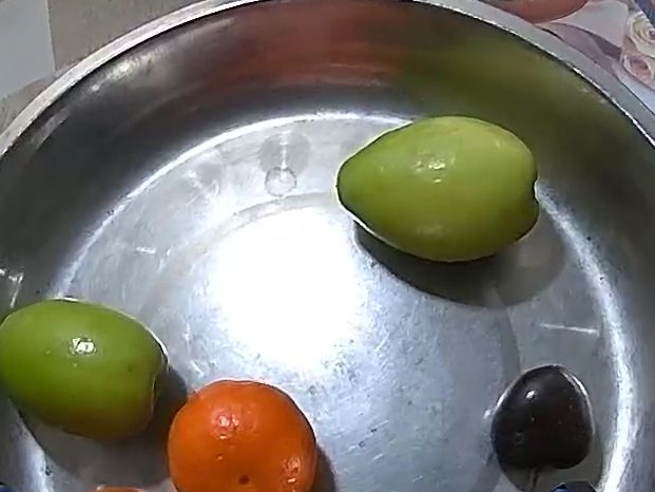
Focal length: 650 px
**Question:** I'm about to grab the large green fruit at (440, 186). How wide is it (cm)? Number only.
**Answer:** 5.2

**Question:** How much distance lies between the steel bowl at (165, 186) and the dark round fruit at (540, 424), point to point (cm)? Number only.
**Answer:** 13.6

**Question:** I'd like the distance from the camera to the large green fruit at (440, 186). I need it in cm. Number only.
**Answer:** 15.8

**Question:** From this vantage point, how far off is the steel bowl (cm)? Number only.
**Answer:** 20.7

